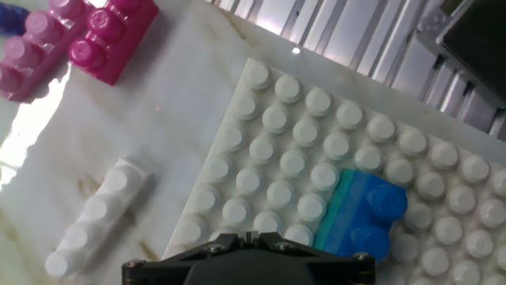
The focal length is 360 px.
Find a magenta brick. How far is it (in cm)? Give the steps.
Pixel: (100, 51)
Edges: (88, 17), (136, 47)
Size in pixels = √((136 - 88)² + (47 - 17)²) = 57 px
Actual size ≈ 5.5 cm
Distance from the camera = focal length × actual size / size in pixels = 360 × 5.5 / 57 = 34.7 cm
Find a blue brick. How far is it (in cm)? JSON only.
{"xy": [356, 226], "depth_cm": 26.9}
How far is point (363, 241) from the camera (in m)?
0.25
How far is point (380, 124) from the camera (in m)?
0.33
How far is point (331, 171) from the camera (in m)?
0.33
